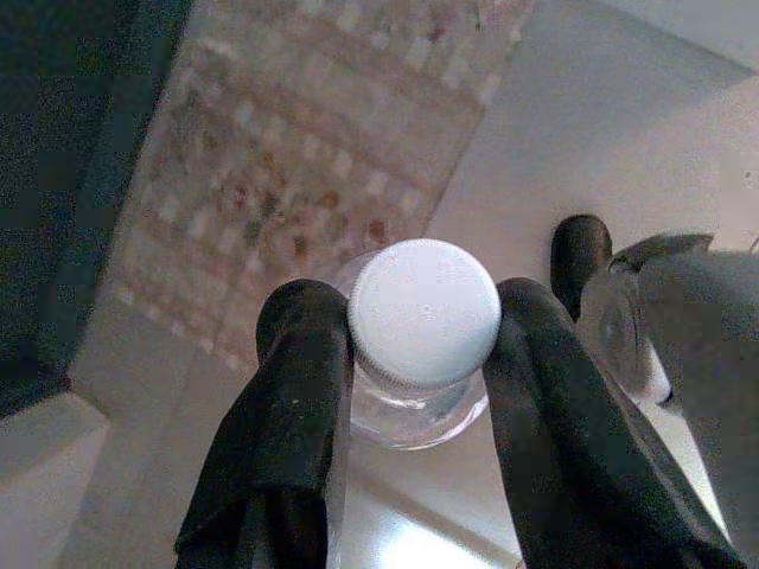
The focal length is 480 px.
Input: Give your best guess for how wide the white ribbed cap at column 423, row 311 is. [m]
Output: About 0.027 m
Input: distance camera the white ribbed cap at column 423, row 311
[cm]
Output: About 8.6 cm
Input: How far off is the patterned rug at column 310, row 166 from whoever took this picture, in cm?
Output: About 65.7 cm
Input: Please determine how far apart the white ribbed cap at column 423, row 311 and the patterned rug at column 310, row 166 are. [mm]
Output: About 603 mm
